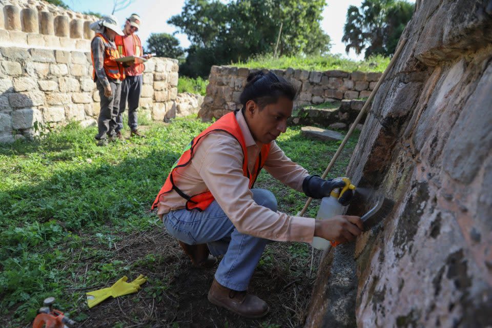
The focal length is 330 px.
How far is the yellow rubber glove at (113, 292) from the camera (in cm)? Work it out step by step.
Edges: (86, 299), (147, 278)
Real size ≈ 36.8 cm
Size in pixels = √((147 - 86)² + (299 - 278)²) = 65 px
Distance = focal length · real size / size in pixels = 330 · 36.8 / 65 = 186.8 cm
